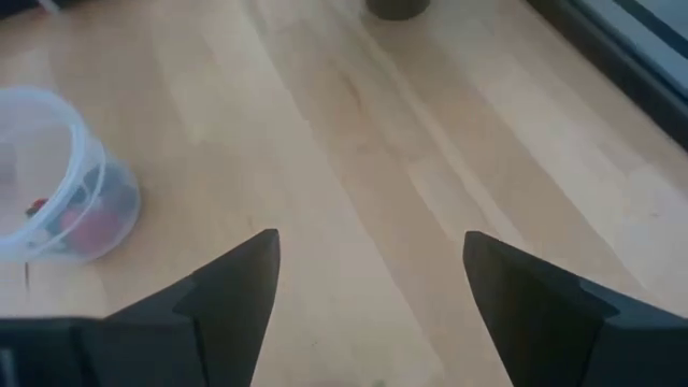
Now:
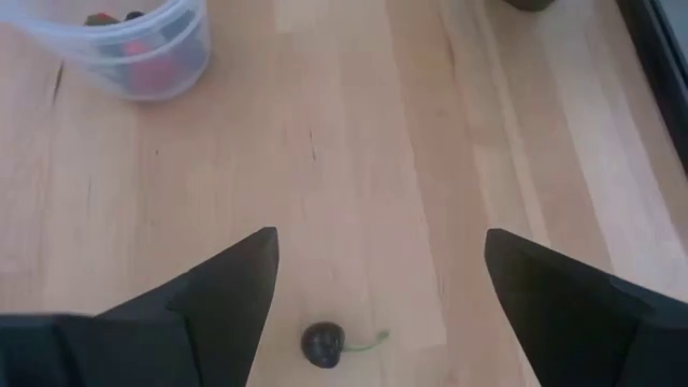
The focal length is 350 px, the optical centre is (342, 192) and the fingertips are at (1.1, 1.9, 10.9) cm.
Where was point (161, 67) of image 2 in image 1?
[99, 218]
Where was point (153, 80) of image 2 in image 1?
[97, 234]
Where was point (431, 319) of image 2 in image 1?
[421, 351]
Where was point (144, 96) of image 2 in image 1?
[96, 252]
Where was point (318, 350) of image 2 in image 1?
out of view
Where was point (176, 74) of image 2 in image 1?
[116, 220]
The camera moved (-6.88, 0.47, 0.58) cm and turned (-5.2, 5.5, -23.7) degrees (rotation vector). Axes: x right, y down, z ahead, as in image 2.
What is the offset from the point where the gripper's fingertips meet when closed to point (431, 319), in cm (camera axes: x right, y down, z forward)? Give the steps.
Match in image 1: (421, 351)
Lens distortion: small
Corrected for the turn = (421, 351) rotated by (5.2, -5.5, 23.7) degrees = (324, 324)
Parallax in x = 324 - 431 = -107 px
Pixels from centre = 324 - 342 = -18 px
Depth = (focal length * move right - pixels from centre * move ahead) / parallax = (350 * (-6.88) - (-18) * 0.58) / (-107) = (-2408 - (-10.44)) / (-107) = -2397.56 / (-107) = 22.4 cm
Right of the camera = (x - centre x) * depth / focal length = (431 - 342) * 22.4 / 350 = 5.7 cm
Down from the camera = (y - centre y) * depth / focal length = (319 - 192) * 22.4 / 350 = 8.1 cm
Offset = (right, down, depth) - fingertips = (5.7, 8.1, 22.4) - (1.1, 1.9, 10.9) = (4.6, 6.2, 11.5) cm
Between the fingers? no
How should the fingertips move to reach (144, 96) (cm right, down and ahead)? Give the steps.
Match in image 1: (96, 252)
Lens distortion: small
Corrected for the turn = (96, 252) rotated by (5.2, -5.5, 23.7) degrees = (45, 105)
Parallax in x = 45 - 144 = -99 px
Pixels from centre = 45 - 342 = -297 px
Depth = (focal length * move right - pixels from centre * move ahead) / parallax = (350 * (-6.88) - (-297) * 0.58) / (-99) = (-2408 - (-172.26)) / (-99) = -2235.74 / (-99) = 22.6 cm
Right of the camera ~ -12.9 cm
Down from the camera ~ -6.3 cm
Offset = (right, down, depth) - fingertips = (-12.9, -6.3, 22.6) - (1.1, 1.9, 10.9) = (-14.0, -8.2, 11.7) cm
Between the fingers? no
